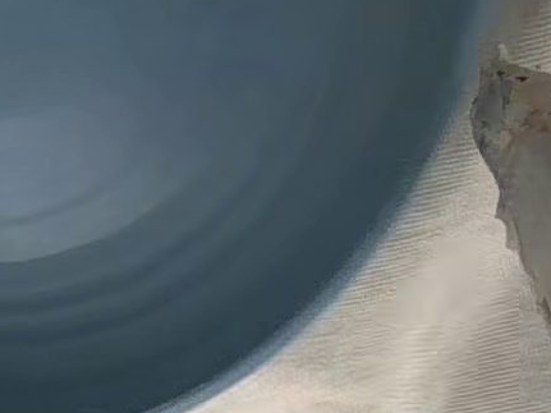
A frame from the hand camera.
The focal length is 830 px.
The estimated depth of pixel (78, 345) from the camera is 15.5 cm.
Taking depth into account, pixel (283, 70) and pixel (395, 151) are 2.2 cm apart.
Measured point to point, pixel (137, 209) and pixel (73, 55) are 3.1 cm apart.
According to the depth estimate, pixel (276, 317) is 13.9 cm from the camera.
